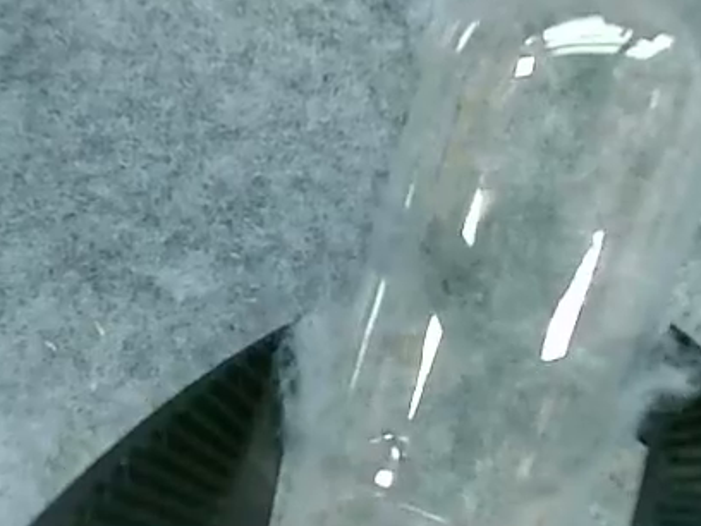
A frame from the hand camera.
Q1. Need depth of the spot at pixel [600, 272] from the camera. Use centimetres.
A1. Approximately 12.0 centimetres.

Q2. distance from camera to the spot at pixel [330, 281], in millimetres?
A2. Approximately 132 millimetres.

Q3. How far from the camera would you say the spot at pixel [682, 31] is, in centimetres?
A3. Approximately 11.7 centimetres.

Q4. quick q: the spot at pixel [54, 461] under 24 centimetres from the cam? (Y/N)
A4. Y.

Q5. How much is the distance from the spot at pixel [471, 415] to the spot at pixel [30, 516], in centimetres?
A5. Approximately 8.5 centimetres.

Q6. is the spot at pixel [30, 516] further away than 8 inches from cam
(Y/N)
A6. N.

